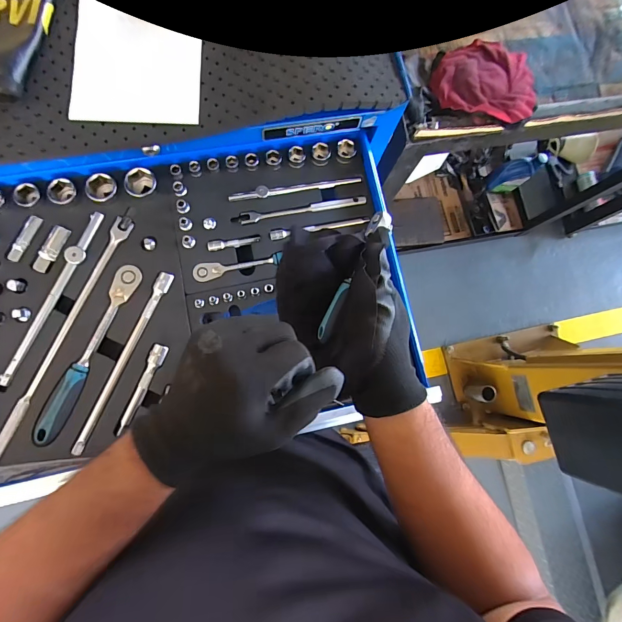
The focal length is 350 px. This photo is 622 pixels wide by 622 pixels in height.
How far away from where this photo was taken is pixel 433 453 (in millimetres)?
318

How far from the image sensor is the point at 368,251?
313 mm

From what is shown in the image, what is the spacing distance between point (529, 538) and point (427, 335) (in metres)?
0.891

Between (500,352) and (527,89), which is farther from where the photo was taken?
(500,352)

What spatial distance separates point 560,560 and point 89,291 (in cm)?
186.7

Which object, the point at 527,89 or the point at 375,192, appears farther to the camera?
the point at 527,89

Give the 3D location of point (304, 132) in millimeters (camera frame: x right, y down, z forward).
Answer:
(-9, -243, 481)

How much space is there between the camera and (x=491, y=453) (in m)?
1.211

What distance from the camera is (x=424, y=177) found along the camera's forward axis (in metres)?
1.514

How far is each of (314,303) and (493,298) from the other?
4.689 feet

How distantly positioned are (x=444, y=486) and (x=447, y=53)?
2.382ft

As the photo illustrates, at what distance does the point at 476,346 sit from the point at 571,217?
74.0 cm

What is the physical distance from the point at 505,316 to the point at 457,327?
0.662 ft

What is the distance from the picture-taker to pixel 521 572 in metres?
0.306

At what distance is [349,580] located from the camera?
22.0cm

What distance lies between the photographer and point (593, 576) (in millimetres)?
1407

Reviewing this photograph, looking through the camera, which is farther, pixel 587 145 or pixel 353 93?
pixel 587 145

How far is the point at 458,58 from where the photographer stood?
0.633 meters

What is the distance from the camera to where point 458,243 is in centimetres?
149.2

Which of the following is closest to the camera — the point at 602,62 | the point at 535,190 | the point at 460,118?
the point at 460,118

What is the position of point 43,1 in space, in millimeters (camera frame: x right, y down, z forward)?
(-327, -378, 433)

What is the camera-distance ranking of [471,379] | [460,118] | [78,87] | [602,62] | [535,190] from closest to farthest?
1. [78,87]
2. [460,118]
3. [602,62]
4. [471,379]
5. [535,190]

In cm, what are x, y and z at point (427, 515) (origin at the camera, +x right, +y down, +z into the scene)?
(10.4, 18.2, 31.6)
